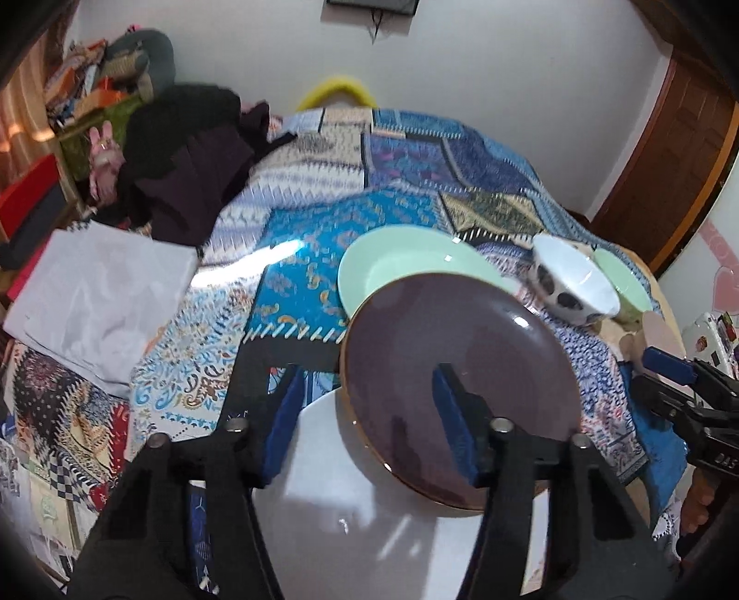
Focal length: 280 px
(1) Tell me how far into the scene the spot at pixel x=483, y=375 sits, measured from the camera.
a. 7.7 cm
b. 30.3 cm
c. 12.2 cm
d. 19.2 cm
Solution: d
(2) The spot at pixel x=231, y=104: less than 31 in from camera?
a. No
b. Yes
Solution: b
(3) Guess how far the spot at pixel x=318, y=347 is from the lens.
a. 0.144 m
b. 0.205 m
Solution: b
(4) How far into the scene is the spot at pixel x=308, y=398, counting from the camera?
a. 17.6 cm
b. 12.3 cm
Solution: a
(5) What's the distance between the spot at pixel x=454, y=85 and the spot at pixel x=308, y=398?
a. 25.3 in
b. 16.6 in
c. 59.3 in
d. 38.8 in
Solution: c
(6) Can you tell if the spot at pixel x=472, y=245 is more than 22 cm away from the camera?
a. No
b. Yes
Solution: b
